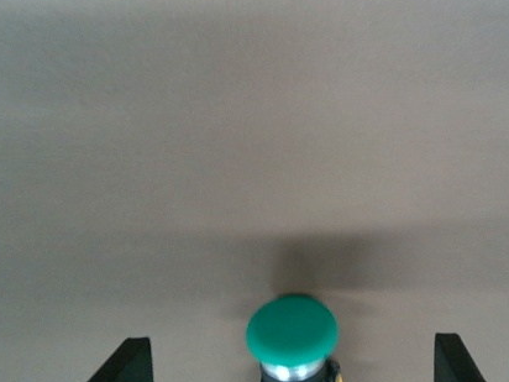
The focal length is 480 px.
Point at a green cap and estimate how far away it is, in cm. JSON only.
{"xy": [293, 331], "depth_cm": 20.2}
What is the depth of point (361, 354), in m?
0.23
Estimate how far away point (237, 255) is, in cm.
21.1
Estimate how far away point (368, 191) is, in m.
0.20
